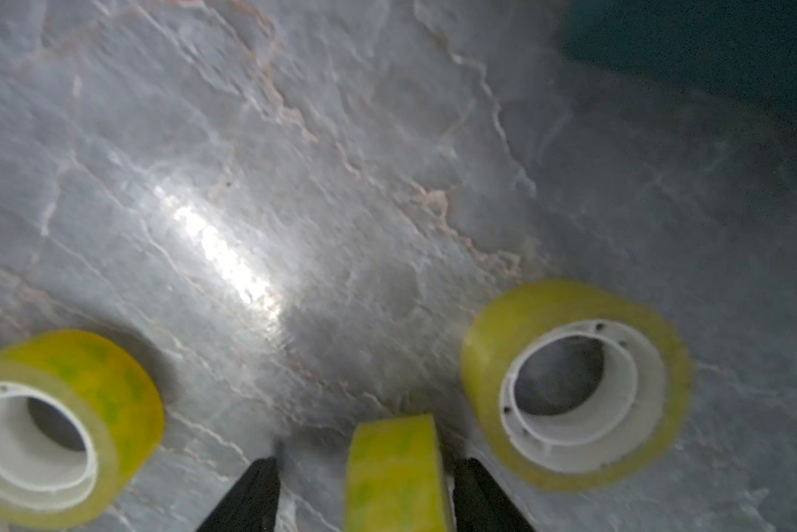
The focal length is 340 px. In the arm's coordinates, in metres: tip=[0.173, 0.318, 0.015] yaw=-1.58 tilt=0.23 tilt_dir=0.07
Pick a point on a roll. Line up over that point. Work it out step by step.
Roll: pixel (44, 479)
Going straight down, the gripper lands at: (364, 481)
Offset right in the image ≈ -0.084 m
Offset up in the image ≈ 0.004 m
Image right, in the arm's axes = (cos(yaw), sin(yaw)) = (cos(-1.58), sin(-1.58)) = (-0.009, -1.000)
Image up, in the arm's axes = (-sin(yaw), cos(yaw)) = (1.000, -0.009)
Move = offset right × image right + offset up × image up = -0.084 × (-0.009, -1.000) + 0.004 × (1.000, -0.009) = (0.005, 0.084) m
Goal = tip + move = (0.173, 0.318) + (0.005, 0.084) = (0.178, 0.402) m
Length of the move = √(0.005² + 0.084²) = 0.084 m
Lined up to begin with (within 0.02 m)? 0.084 ≥ 0.02, so no
